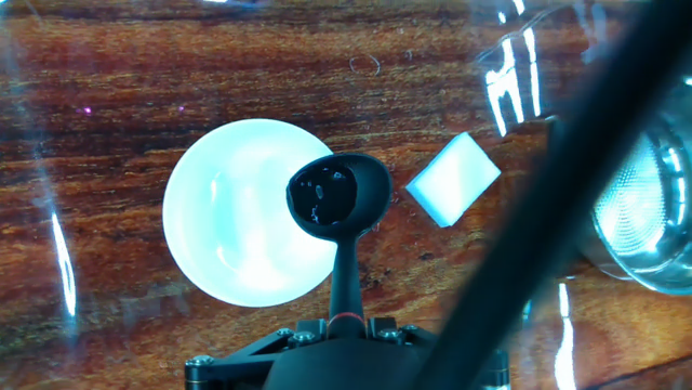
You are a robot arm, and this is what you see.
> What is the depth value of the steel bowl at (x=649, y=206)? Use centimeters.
roughly 70.8cm
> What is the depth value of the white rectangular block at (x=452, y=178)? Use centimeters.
roughly 60.1cm
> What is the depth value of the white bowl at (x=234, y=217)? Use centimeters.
roughly 53.9cm
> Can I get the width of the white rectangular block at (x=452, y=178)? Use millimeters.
roughly 74mm
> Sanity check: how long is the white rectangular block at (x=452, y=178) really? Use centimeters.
roughly 10.7cm
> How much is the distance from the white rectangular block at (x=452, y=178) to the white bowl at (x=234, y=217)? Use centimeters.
roughly 26.6cm
